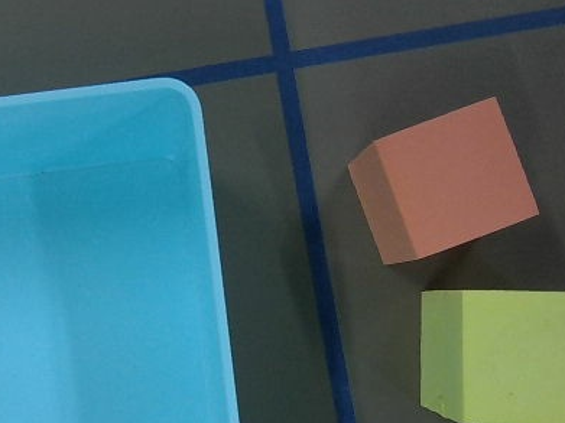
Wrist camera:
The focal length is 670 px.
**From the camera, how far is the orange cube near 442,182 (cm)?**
32.1 centimeters

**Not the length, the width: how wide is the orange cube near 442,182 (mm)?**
80 millimeters

